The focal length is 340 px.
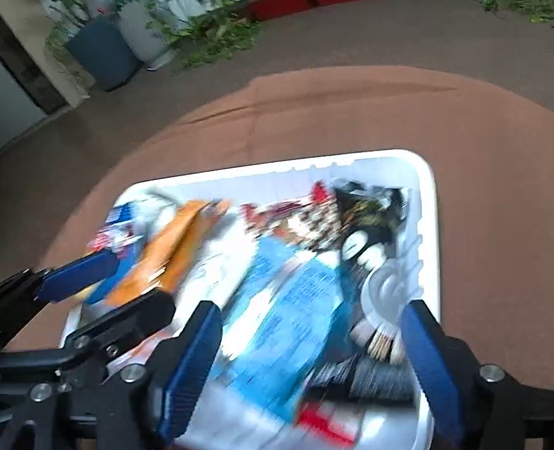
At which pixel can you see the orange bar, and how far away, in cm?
(165, 255), 23.2 cm

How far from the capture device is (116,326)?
11.9 cm

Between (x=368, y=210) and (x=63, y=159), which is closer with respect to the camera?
(x=368, y=210)

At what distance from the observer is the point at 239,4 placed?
1687 mm

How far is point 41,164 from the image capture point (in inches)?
86.39

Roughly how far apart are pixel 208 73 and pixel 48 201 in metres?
1.255

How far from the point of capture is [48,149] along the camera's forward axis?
227.1cm

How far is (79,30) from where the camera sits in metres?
1.761

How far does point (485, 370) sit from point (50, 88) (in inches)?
136.25

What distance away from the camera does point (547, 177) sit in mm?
186

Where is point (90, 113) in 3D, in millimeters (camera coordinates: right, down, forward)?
(-1424, -822, 2195)

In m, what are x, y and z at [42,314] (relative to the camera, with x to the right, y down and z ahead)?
(-0.292, 0.109, 0.338)

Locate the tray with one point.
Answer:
(425, 223)

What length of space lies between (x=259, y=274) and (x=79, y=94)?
3146mm

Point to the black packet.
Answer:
(364, 255)

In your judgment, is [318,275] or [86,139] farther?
[86,139]

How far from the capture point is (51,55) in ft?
7.158

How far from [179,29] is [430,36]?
59.00 inches

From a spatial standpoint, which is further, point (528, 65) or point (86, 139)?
point (86, 139)

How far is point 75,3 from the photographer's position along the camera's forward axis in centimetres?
172.5

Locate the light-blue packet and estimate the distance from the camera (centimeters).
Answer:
[293, 316], 17.4 centimeters
